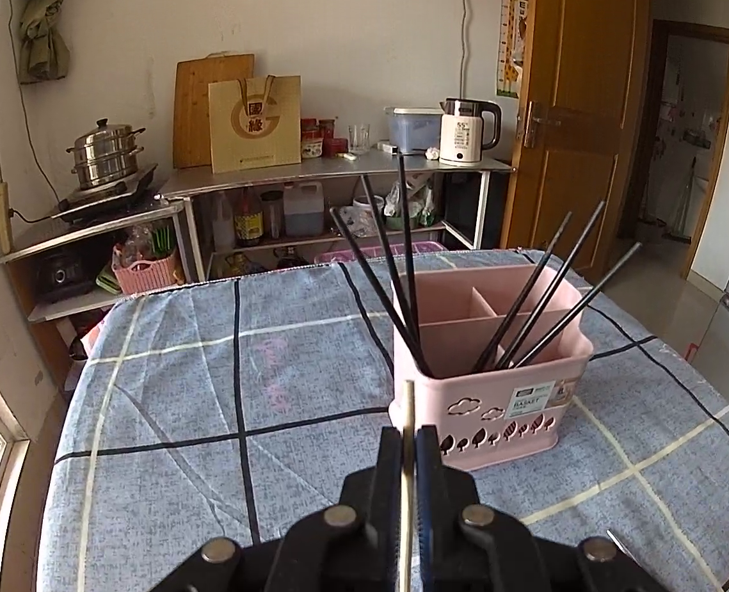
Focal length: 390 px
For this image, is the camera closer to the surface at <424, 293> or not, when compared with the surface at <432, 112>? Answer: Yes.
Depth estimate for the surface at <128, 320>, please. Answer: ~49.9 cm.
distance the surface at <388, 22> and the surface at <267, 364> Answer: ~153.9 cm.
Camera-to-surface at <242, 226> range? Answer: ~147.6 cm.
So which is further, the surface at <94, 468> or the surface at <388, 22>? Answer: The surface at <388, 22>.
Estimate the distance between the camera and the surface at <267, 364>. Answer: ~42.1 cm.
Based on this photo, what's the distance between the surface at <128, 320> and the surface at <94, 468>? Answer: ~26.1 cm.
